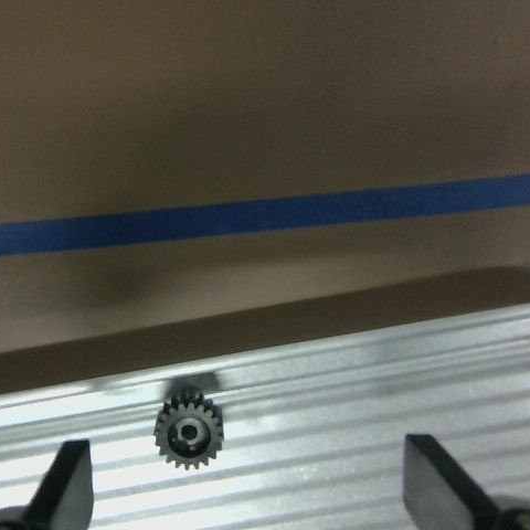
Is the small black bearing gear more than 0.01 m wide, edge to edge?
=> Yes.
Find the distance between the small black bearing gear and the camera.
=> Roughly 0.158 m.
